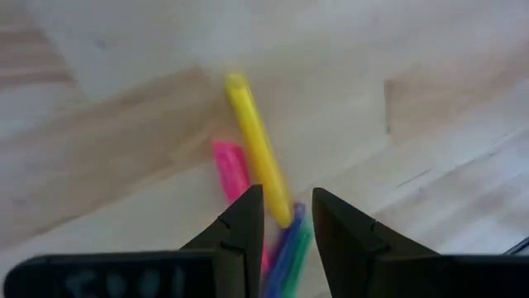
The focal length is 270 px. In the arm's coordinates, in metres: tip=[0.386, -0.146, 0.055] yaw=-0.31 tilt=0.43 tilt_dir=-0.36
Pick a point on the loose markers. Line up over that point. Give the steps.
Loose markers: at (258, 169)
Going straight down, the gripper lands at: (257, 166)
Gap right in the picture: about 0.001 m
Gap up in the picture: about -0.003 m
Picture right, in the arm's axes = (cos(yaw), sin(yaw)) = (cos(-0.31), sin(-0.31)) = (0.952, -0.305)
Picture up, in the arm's axes = (-sin(yaw), cos(yaw)) = (0.305, 0.952)
Move = gap right * picture right + gap up * picture up = 0.001 * (0.952, -0.305) + (-0.003) * (0.305, 0.952) = (0.000, -0.003) m
Goal = tip + move = (0.386, -0.146) + (0.000, -0.003) = (0.386, -0.149) m
Distance to move = sqrt(0.000^2 + (-0.003)^2) = 0.003 m
Lined up before the move (within 0.02 m)? 0.003 < 0.02, so yes
